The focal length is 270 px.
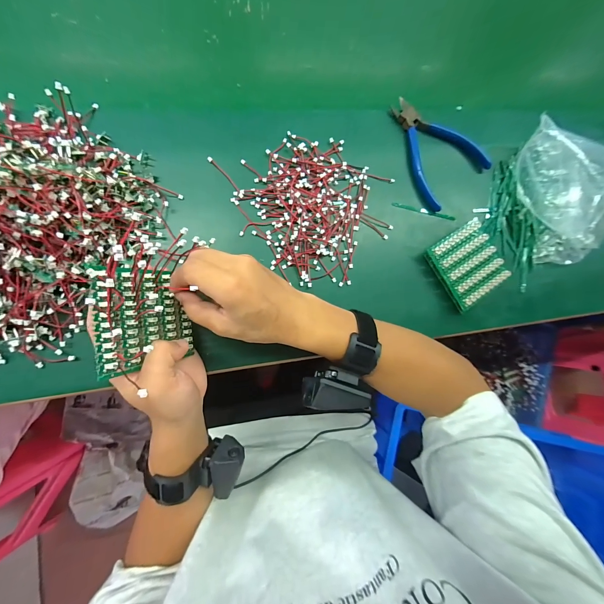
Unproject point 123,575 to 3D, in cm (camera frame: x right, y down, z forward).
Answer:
(-17.5, 26.9, 26.4)

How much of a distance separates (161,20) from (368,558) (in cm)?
60.9

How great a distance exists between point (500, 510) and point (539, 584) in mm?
41

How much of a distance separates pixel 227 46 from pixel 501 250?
43.9cm

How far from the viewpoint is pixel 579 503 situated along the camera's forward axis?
759 millimetres

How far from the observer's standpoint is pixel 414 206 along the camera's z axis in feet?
1.115

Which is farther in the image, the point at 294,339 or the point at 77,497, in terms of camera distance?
the point at 77,497

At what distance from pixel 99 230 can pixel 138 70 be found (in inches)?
8.03

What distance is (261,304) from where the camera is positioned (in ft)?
0.706

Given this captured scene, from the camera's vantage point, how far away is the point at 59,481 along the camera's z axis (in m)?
0.735

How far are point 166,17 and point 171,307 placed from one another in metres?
0.355

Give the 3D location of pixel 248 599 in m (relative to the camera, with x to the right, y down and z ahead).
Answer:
(-0.044, 0.248, 0.223)

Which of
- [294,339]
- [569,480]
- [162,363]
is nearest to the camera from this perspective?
[162,363]

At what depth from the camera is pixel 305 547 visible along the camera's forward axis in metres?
0.264

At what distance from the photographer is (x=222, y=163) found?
307 millimetres

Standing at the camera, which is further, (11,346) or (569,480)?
(569,480)

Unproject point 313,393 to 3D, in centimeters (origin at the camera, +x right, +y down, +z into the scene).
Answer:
(1.1, 8.6, 25.0)

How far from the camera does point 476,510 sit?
22.5 centimetres

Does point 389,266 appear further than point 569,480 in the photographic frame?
No

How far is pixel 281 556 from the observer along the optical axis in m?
0.253

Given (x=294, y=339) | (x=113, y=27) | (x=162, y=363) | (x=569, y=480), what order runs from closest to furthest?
(x=162, y=363)
(x=294, y=339)
(x=113, y=27)
(x=569, y=480)

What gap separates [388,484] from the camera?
0.310 m

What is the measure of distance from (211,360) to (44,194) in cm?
21.0
